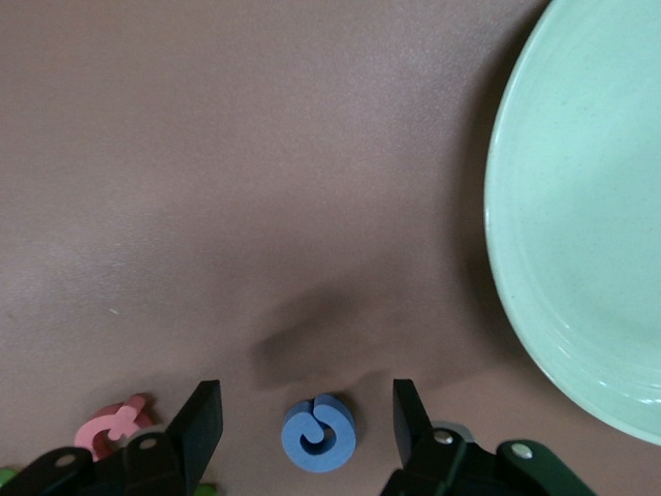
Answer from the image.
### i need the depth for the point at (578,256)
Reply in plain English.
Maybe 15.6 centimetres.

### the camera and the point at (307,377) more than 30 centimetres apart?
No.

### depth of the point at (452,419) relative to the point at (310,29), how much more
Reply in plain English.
The point at (452,419) sits 2.7 centimetres further back.

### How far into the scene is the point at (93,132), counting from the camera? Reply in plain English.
The camera is 15.4 centimetres from the point at (93,132).

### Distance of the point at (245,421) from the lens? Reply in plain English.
I'd say 17.5 centimetres.

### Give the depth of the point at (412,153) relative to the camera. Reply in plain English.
15.3 centimetres or so.

